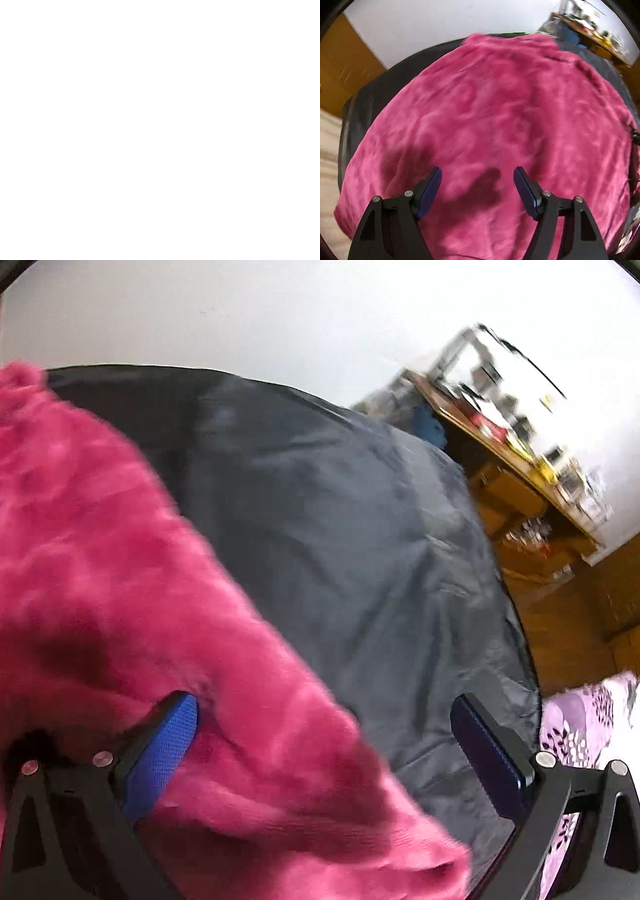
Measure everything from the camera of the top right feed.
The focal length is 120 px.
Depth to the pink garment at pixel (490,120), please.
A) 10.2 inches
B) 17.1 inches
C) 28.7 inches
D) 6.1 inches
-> D
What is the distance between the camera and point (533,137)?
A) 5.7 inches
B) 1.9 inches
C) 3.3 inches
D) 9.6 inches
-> A
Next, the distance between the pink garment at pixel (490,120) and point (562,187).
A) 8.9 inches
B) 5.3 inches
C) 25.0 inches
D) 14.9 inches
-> B
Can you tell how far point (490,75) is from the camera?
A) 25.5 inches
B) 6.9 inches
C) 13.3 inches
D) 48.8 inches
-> B
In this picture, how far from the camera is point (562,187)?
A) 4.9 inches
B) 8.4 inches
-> A
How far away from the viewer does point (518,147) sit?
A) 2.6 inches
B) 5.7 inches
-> B
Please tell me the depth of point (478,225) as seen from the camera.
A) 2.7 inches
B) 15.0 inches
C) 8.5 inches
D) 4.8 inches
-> D
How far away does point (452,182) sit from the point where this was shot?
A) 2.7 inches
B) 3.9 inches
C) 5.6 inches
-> C
